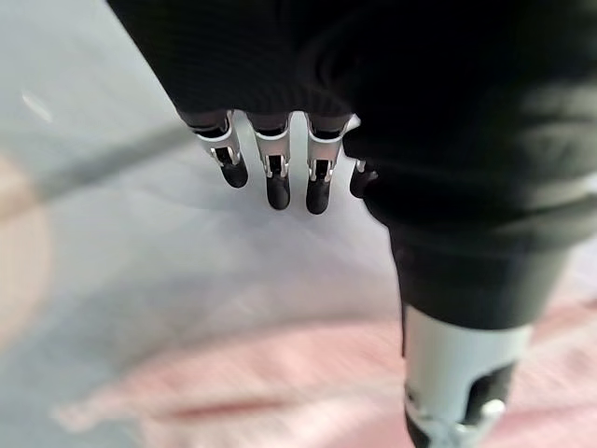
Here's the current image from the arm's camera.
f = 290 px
Do you think point (439, 431) or point (387, 170) is closer to the camera? Answer in a sentence.
Point (387, 170) is closest.

Work out how far point (410, 373) is from the camera's viewpoint. Tell me briefly.
101 millimetres, roughly.

What's the camera depth reading for point (294, 59)? Tell me briefly.
Estimated at 63 millimetres.

what depth is point (503, 375) at
Tell me briefly.
84 millimetres.

Which is the closer of the two, point (488, 424) or point (457, 256)? Answer in a sentence.
Point (457, 256) is nearer.

dist point (457, 256) to point (503, 375)? Answer in a sentence.
I'd say 47 millimetres.

